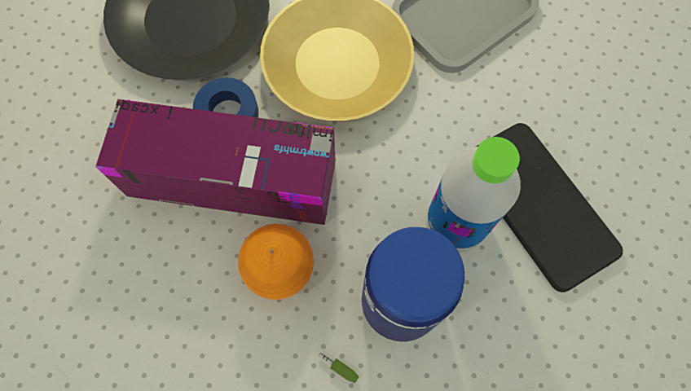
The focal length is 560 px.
- How far back from the lens is the phone near (556, 217)? (Unit: metres) Roughly is fine. Answer in JSON.
- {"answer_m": 0.52}
- At what distance from the camera does the surface at (683, 51) appear? (Unit: metres) Roughly is fine. Answer in JSON.
- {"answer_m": 0.60}
- What distance separates the jar near (411, 283) from the camera? (Unit: metres) Roughly is fine. Answer in JSON.
- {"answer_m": 0.39}
- Does the bottle near (475, 193) appear deeper in the image than the plug near (341, 369)? Answer in JSON.
- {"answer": false}
